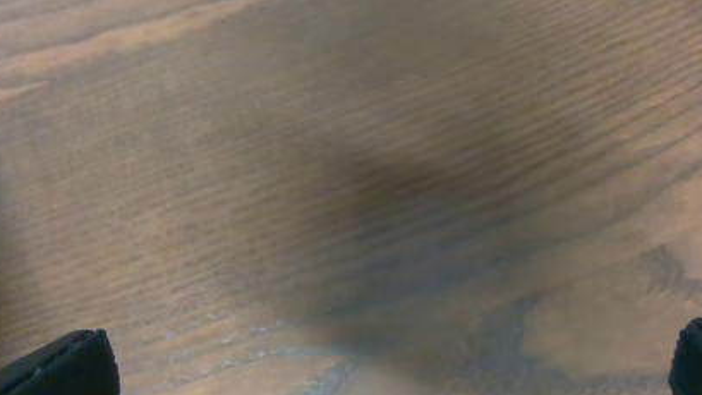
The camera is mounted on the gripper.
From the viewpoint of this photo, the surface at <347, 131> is 0.259 m away.
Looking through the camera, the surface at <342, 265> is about 0.238 m away.
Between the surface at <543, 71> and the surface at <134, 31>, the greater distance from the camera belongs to the surface at <134, 31>.
